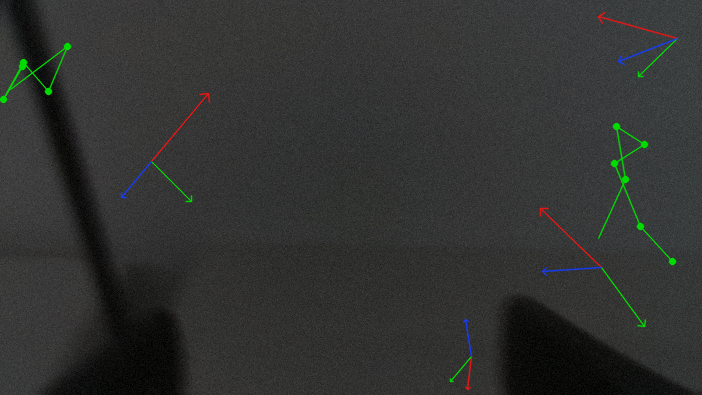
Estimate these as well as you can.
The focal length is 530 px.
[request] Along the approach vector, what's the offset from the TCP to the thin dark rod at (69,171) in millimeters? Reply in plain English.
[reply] Still 334 mm.
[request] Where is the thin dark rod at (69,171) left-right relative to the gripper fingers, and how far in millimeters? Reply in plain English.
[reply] 225 mm left, roughly.
